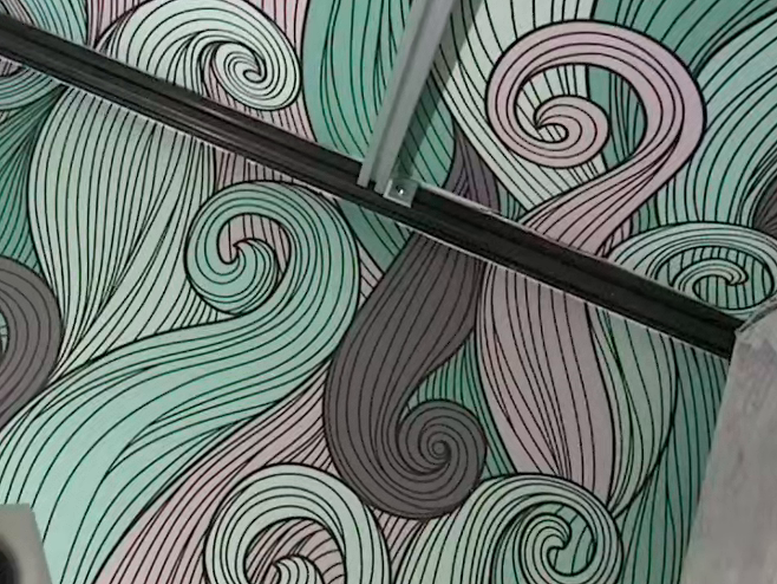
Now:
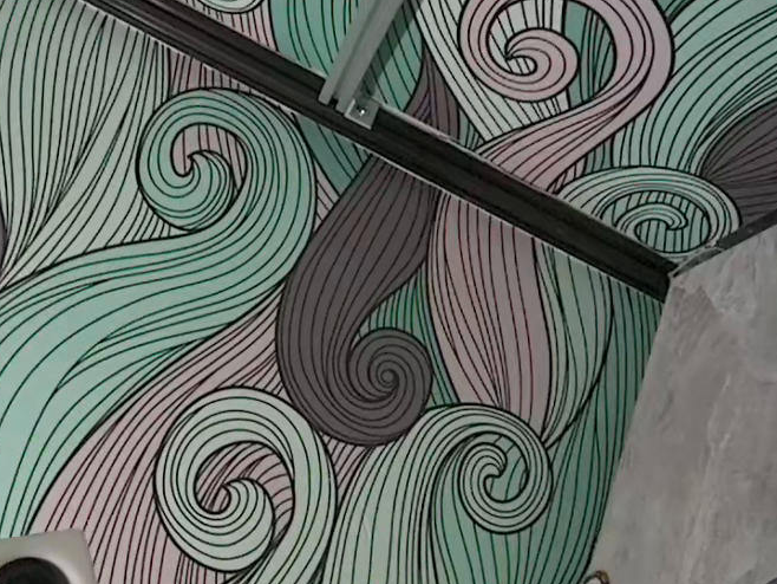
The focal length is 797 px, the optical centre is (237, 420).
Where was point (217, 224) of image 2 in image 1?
[263, 306]
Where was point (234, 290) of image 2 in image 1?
[280, 369]
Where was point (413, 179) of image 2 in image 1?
[457, 252]
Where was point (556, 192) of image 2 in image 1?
[606, 255]
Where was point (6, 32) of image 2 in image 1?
[65, 145]
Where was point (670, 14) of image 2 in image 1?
[694, 69]
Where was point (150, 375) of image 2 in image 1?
[199, 454]
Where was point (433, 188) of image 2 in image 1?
[478, 260]
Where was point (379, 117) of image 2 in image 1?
[418, 195]
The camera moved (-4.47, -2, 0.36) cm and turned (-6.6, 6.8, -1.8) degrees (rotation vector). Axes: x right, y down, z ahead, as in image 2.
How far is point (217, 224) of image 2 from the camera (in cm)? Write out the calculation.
In image 1: (263, 306)
Lens distortion: small, but non-square pixels can throw off triangulation
Estimated depth ≈ 78.4 cm
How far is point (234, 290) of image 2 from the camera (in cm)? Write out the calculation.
In image 1: (280, 369)
Lens distortion: small, but non-square pixels can throw off triangulation
Estimated depth ≈ 77.7 cm
